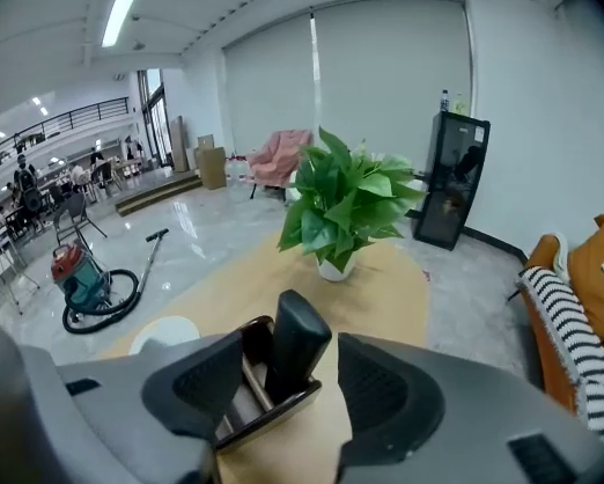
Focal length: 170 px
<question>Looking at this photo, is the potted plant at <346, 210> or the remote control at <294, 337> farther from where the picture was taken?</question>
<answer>potted plant</answer>
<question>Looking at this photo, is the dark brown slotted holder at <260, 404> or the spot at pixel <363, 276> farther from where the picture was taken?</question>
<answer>spot at pixel <363, 276></answer>
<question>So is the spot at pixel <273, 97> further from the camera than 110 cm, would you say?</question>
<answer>yes</answer>
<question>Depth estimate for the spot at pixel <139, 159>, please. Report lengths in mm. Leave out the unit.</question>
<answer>4673</answer>
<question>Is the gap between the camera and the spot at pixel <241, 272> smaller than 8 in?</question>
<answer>no</answer>
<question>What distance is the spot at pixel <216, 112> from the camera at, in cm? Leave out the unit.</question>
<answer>246.2</answer>
